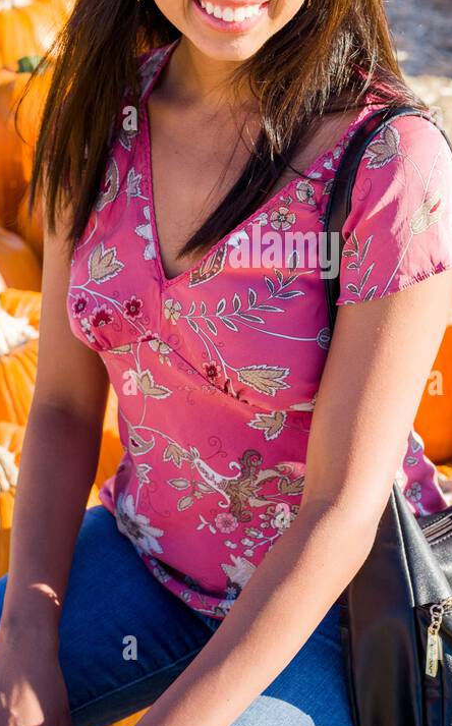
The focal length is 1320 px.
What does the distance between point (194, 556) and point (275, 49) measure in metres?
0.77

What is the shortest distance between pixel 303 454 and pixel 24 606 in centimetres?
48

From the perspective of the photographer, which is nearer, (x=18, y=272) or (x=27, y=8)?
(x=18, y=272)

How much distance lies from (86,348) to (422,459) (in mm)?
574

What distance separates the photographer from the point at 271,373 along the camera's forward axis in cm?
185

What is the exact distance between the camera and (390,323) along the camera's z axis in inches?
68.6

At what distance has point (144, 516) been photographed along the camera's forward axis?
2.09 metres

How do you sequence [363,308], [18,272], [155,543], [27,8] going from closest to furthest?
[363,308], [155,543], [18,272], [27,8]

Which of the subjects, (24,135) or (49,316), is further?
(24,135)

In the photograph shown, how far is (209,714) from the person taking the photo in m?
1.72

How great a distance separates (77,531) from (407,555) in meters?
0.62

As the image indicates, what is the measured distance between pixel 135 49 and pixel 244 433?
0.65 m

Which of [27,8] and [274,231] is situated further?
[27,8]

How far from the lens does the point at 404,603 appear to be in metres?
1.75

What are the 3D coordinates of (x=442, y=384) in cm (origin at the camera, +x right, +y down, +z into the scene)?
(56, 6, 342)

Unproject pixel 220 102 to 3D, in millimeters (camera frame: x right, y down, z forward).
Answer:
(-9, -400, 2011)

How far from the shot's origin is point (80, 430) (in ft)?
7.24

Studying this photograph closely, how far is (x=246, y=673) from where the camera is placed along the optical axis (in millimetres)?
1742

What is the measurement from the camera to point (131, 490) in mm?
2146

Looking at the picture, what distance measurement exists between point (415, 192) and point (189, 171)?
1.32 ft

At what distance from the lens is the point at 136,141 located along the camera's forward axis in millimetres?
2070

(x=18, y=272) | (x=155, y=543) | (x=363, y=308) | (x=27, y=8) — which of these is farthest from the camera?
(x=27, y=8)

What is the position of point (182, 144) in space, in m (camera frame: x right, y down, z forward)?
(-0.07, -0.34, 2.03)
